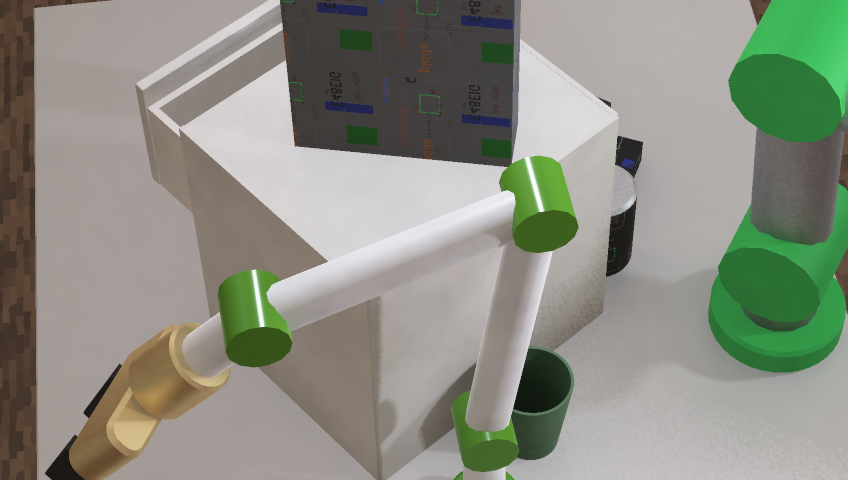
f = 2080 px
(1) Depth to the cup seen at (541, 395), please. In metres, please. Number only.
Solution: 2.08
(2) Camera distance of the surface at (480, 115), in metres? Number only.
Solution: 1.86
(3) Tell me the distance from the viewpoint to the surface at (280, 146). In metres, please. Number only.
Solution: 1.93
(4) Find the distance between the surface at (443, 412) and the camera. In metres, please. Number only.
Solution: 2.06
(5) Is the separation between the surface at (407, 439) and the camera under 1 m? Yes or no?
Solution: No.
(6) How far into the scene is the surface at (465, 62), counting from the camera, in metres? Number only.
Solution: 1.80
